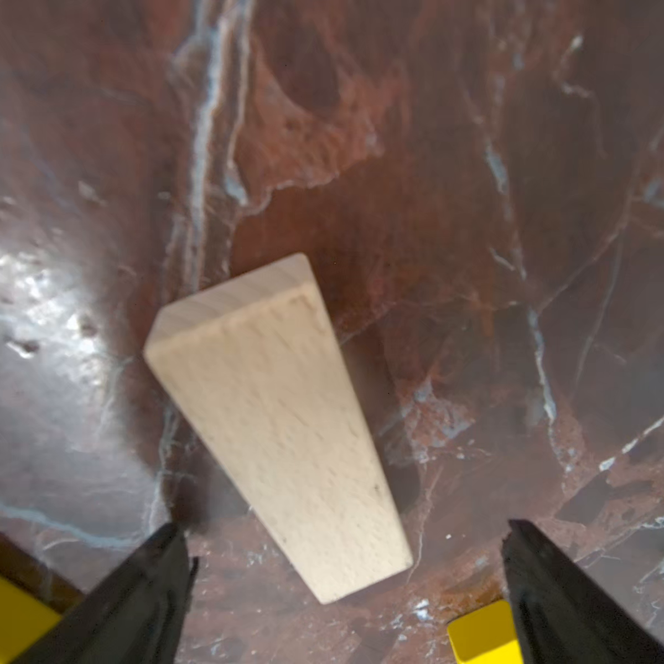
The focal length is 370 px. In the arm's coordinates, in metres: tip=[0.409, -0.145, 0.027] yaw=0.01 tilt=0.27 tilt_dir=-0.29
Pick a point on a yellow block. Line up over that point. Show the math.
Yellow block: at (482, 634)
Going straight down, the gripper lands at: (346, 540)
Offset right in the image ≈ 0.061 m
Offset up in the image ≈ -0.094 m
Image right, in the arm's axes = (cos(yaw), sin(yaw)) = (cos(0.01), sin(0.01)) = (1.000, 0.010)
Image up, in the arm's axes = (-sin(yaw), cos(yaw)) = (-0.010, 1.000)
Move = offset right · image right + offset up · image up = 0.061 · (1.000, 0.010) + (-0.094) · (-0.010, 1.000) = (0.062, -0.093) m
New position = tip + move = (0.409, -0.145) + (0.062, -0.093) = (0.471, -0.238) m
Distance to move = √(0.062² + (-0.093)²) = 0.112 m
Already lined up (within 0.02 m)? 0.112 ≥ 0.02, so no
